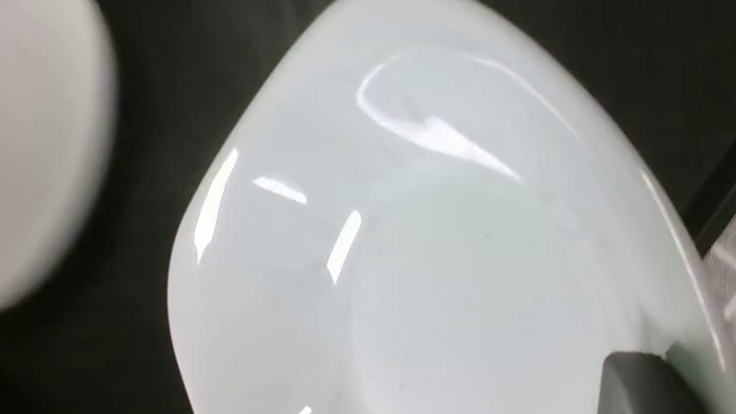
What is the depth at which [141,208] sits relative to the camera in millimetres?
271

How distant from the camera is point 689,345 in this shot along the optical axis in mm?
116

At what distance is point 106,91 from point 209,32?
0.04 meters

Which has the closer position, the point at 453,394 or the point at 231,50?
the point at 453,394

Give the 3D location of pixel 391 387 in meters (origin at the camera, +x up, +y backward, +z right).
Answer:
(-0.038, -0.169, 0.005)

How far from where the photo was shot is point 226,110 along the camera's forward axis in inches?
10.52

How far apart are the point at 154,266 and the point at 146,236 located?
0.01 metres

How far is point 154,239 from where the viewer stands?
0.888 ft

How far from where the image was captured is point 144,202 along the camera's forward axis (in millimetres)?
270

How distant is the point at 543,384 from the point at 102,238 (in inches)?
6.84

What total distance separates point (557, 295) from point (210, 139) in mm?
155

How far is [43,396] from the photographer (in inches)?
10.71

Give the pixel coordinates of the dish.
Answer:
(429, 272)

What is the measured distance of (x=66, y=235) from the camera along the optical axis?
26.5cm

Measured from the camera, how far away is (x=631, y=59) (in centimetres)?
25.7

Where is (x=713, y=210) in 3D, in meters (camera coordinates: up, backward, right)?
(-0.001, -0.256, 0.111)

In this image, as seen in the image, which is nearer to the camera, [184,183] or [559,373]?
[559,373]

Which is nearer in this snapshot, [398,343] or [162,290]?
[398,343]
